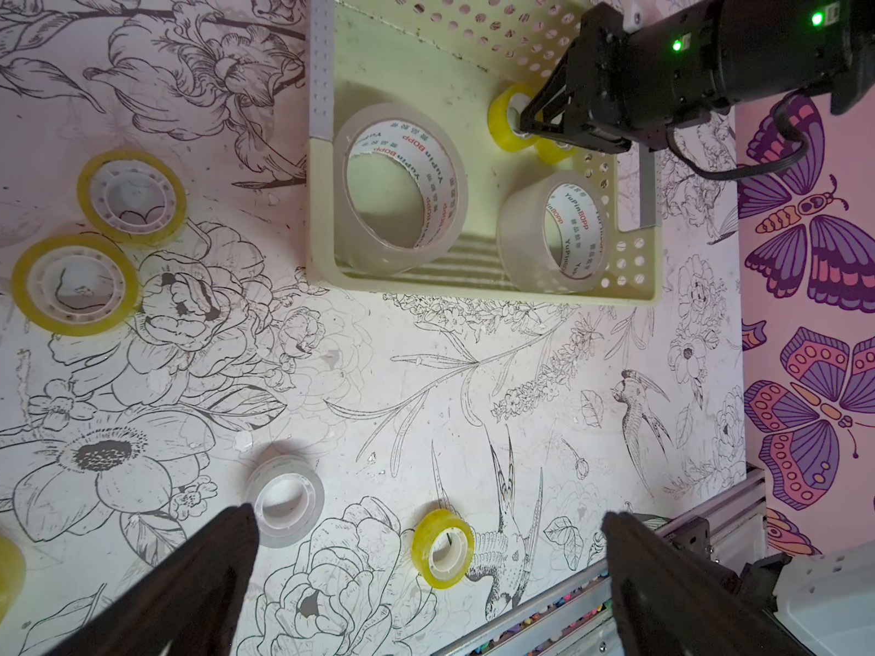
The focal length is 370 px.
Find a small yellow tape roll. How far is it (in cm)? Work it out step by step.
Location: (444, 540)
Opposite edges: (418, 524), (466, 572)
Size in pixels = √((466 − 418)² + (572 − 524)²) = 68 px
Real size ≈ 5.5 cm
Depth = focal length × real size / size in pixels = 370 × 5.5 / 68 = 29.9 cm
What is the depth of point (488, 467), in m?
0.324
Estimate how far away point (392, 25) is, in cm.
27.8
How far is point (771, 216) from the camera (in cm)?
57.3
